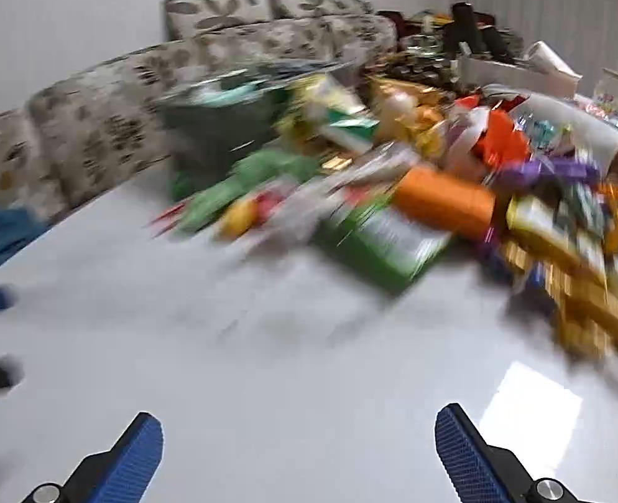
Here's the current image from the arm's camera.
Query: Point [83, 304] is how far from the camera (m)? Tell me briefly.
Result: 0.284 m.
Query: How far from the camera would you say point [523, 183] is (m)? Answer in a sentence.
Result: The depth is 0.298 m.
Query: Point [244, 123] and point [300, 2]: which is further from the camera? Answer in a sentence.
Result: I'd go with point [300, 2].
